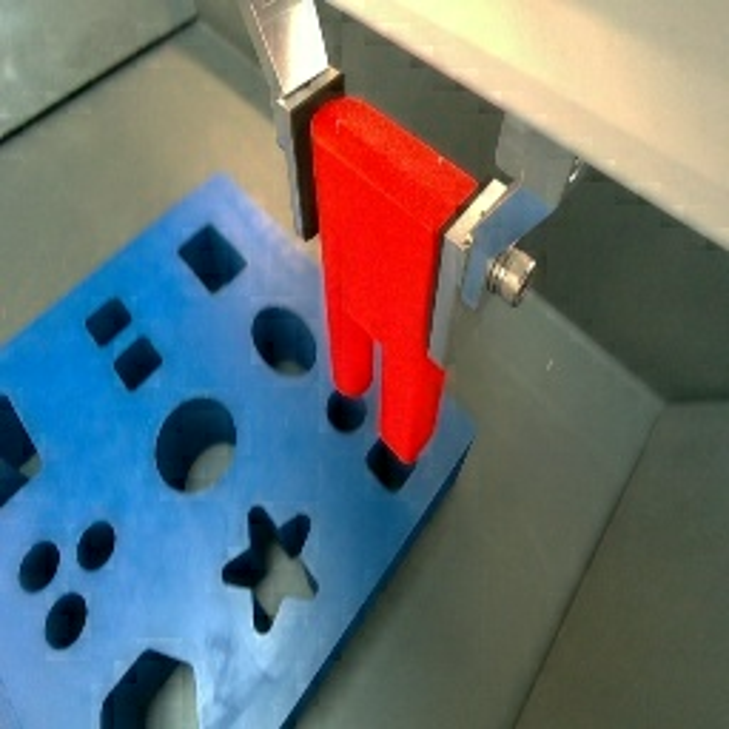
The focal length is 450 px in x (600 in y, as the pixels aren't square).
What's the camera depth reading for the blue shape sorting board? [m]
The depth is 0.274 meters.

